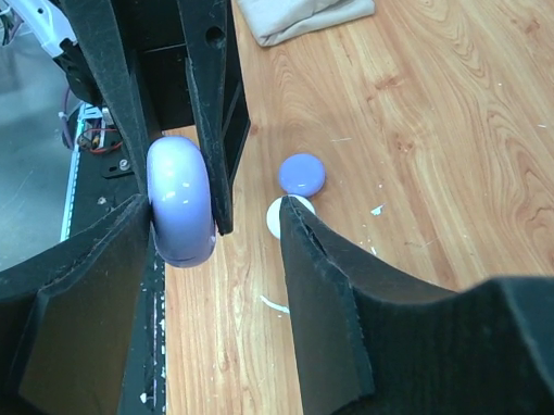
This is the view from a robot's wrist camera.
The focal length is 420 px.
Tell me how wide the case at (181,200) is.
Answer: The case at (181,200): about 2.1 cm.
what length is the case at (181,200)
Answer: My estimate is 4.8 cm.
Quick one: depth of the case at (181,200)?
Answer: Estimated at 14.4 cm.
